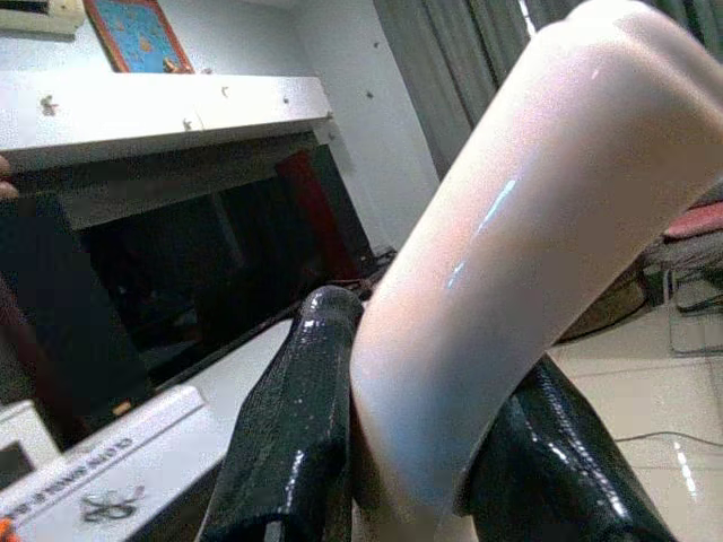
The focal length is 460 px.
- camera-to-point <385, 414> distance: 2.5 inches
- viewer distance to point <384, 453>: 2.5 inches
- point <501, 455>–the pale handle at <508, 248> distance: 1.1 inches
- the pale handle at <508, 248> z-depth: 2.2 inches
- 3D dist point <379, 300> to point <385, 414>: 0.6 inches
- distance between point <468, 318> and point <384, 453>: 0.9 inches
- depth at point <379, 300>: 2.7 inches
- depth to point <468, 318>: 2.3 inches
